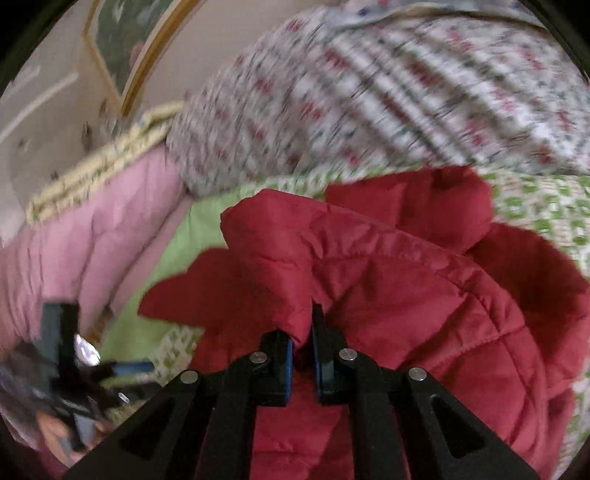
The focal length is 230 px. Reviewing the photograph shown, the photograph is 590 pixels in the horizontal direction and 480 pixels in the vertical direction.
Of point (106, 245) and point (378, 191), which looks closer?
point (378, 191)

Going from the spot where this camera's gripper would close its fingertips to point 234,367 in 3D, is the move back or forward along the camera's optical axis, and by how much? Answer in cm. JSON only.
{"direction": "back", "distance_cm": 5.6}

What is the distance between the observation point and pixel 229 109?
406 millimetres

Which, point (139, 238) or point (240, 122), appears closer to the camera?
point (240, 122)

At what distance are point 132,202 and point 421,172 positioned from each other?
0.702 metres

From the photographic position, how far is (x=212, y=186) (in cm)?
64.1

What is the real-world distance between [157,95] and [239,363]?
1.241 meters

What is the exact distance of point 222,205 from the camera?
0.624 m

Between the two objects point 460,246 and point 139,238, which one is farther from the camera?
point 139,238

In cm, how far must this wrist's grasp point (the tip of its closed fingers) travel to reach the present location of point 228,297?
21.8

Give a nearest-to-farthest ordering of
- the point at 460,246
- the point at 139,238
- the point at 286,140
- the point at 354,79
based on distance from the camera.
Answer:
1. the point at 460,246
2. the point at 354,79
3. the point at 286,140
4. the point at 139,238

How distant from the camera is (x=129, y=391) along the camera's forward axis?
12.5cm

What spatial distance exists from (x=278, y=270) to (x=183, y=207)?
0.770m

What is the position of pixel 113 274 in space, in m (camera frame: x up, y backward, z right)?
(-0.064, -0.500, -0.546)

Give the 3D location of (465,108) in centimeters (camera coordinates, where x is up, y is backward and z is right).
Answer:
(21.8, -22.0, 25.1)

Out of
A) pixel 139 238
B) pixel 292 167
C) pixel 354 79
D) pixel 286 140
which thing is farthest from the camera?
pixel 139 238

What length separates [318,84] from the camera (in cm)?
29.6

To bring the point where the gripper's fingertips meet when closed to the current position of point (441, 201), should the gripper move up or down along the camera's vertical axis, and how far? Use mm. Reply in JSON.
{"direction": "up", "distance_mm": 102}

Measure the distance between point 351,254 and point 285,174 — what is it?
371mm

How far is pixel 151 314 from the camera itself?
46.9cm

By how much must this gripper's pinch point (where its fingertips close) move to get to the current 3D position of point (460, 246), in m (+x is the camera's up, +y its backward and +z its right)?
(0.044, -0.094, 0.193)

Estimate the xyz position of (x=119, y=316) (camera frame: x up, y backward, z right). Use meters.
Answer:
(-0.204, -0.543, -0.583)

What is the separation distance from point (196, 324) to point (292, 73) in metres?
0.460

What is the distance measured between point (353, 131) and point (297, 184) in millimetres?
169

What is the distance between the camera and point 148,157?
56.4 cm

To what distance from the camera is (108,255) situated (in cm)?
46.5

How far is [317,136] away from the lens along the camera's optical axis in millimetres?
369
